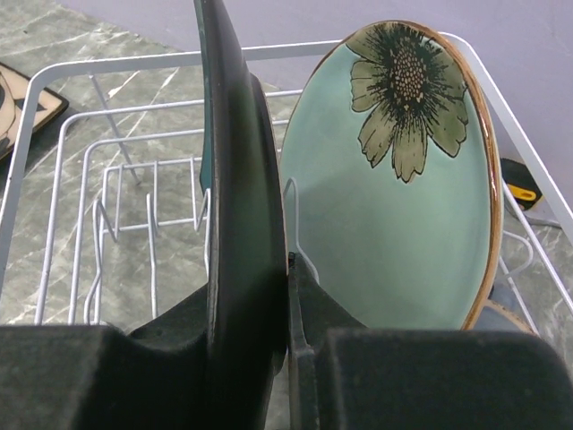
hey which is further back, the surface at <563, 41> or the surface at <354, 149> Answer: the surface at <563, 41>
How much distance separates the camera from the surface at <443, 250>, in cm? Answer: 15.9 cm
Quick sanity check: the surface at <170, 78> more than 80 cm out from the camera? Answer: nope
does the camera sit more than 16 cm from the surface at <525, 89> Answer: yep
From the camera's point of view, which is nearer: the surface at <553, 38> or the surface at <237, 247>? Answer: the surface at <237, 247>
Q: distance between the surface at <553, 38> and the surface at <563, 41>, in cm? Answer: 0.6 cm
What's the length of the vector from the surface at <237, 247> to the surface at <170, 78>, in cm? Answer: 38.5 cm
